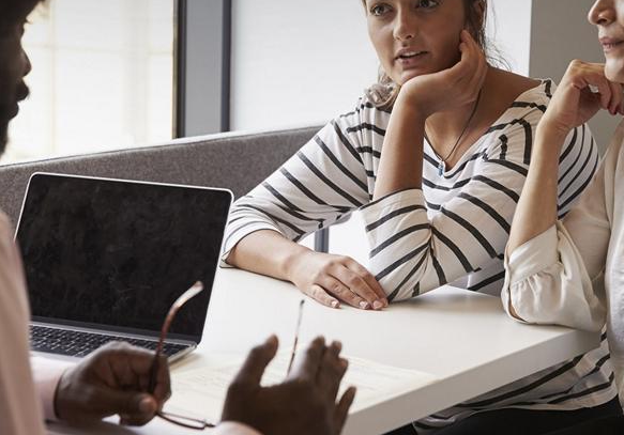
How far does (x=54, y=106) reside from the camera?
508 centimetres

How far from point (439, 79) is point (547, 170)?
221 millimetres

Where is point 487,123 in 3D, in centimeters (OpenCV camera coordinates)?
(25, -14, 173)

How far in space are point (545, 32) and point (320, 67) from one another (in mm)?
802

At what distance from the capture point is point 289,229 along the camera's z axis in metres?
1.86

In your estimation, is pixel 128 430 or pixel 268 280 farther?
pixel 268 280

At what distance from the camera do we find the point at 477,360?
132 cm

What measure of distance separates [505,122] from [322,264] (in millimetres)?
334

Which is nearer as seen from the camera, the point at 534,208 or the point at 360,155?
the point at 534,208

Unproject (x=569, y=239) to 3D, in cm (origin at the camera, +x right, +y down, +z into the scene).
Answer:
(33, 3, 152)

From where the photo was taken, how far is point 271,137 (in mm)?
2198

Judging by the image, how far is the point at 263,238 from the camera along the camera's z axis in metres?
1.72

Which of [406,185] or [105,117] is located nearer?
[406,185]

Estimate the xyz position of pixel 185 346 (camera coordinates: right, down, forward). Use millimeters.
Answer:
(-138, 141, 1314)

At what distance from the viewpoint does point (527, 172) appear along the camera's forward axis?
1.63 meters

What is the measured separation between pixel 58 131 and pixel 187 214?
3803mm

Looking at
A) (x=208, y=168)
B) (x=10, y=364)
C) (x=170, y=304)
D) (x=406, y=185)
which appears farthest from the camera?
(x=208, y=168)

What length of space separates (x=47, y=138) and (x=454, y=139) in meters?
3.55

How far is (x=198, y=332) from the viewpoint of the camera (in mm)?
1332

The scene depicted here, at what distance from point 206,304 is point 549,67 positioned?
179 centimetres

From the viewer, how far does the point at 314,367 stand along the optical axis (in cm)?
88

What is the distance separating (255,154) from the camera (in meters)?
2.17

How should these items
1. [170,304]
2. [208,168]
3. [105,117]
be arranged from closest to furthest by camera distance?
[170,304], [208,168], [105,117]
